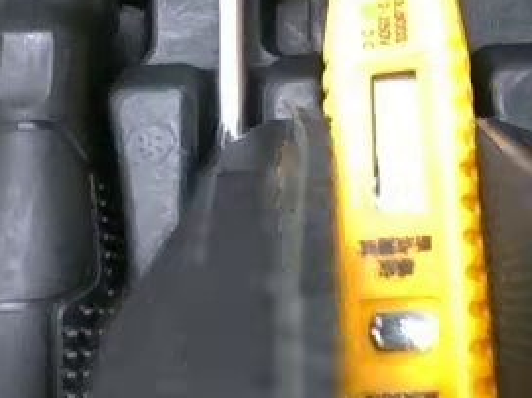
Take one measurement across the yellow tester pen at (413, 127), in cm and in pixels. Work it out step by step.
Real size ≈ 1.9 cm
Edges: (330, 130), (476, 126)
Apparent size = √((476 − 330)² + (130 − 126)²) = 146 px
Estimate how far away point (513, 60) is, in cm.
11.3
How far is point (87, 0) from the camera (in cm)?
11.6
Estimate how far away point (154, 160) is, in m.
0.11
